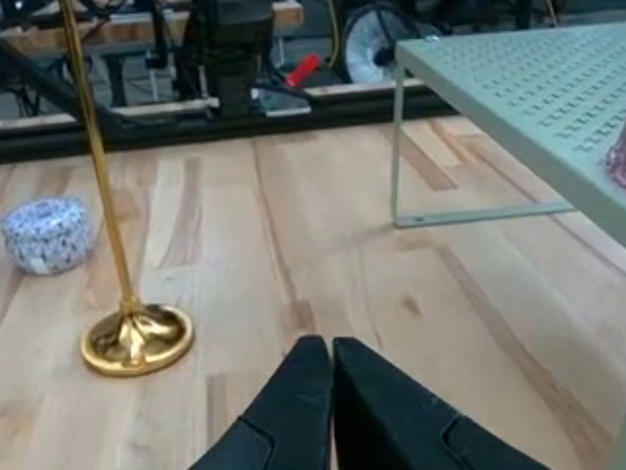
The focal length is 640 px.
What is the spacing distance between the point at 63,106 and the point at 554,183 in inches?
23.57

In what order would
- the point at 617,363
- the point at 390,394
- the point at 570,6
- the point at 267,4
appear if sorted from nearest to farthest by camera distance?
the point at 390,394
the point at 617,363
the point at 267,4
the point at 570,6

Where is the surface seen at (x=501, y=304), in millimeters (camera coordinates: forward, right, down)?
(396, 116, 43)

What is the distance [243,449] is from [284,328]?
32.1 cm

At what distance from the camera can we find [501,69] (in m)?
0.35

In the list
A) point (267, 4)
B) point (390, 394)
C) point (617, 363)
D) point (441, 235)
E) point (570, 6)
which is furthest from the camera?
point (570, 6)

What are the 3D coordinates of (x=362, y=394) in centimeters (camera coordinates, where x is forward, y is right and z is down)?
(8.2, 0.6, 2.1)

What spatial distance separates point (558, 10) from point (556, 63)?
3.97 m

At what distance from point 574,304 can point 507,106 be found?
161mm

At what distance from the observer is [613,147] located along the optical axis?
216mm

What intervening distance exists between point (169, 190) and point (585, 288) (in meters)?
0.36

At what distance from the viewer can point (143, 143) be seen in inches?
27.64

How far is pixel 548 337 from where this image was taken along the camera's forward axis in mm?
364

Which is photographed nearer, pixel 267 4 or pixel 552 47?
pixel 552 47

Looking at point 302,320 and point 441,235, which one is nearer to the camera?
point 302,320

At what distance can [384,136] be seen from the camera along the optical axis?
696 mm

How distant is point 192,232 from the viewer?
508 millimetres

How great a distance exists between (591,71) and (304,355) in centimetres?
31.1

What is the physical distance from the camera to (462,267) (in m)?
0.44

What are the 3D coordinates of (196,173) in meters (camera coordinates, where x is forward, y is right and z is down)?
(0.627, -0.116, -0.060)

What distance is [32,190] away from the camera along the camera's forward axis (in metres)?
0.60

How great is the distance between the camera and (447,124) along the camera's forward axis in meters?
0.72

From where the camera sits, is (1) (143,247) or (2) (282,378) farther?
(1) (143,247)
